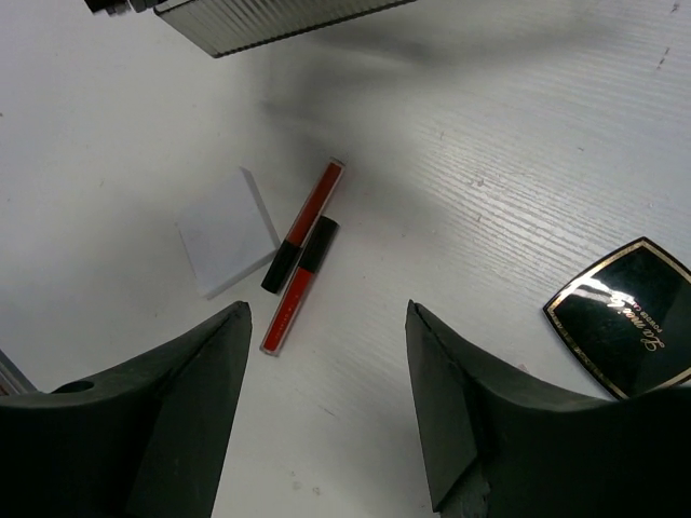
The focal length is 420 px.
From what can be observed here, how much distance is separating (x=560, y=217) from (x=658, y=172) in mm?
53

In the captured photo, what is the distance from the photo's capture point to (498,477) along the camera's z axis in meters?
0.064

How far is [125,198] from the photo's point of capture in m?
0.382

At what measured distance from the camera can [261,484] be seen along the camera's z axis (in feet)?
0.975

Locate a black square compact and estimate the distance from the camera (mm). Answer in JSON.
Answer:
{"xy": [626, 317], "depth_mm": 208}

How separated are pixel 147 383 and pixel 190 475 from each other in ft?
0.101

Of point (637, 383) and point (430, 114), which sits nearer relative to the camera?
point (637, 383)

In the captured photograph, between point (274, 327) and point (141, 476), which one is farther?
point (274, 327)

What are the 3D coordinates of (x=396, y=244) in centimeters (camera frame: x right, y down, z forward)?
(3.3, -1.4, 27.8)

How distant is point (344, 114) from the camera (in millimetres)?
303

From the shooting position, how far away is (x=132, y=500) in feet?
0.236

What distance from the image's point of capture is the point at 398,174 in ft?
0.928

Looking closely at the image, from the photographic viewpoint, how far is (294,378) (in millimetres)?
296

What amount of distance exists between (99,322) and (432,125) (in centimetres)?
32.9

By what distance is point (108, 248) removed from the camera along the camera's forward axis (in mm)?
384

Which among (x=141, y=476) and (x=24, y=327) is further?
(x=24, y=327)

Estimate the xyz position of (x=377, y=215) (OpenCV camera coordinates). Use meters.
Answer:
(0.021, -0.034, 0.285)

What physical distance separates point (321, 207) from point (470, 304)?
4.75 inches
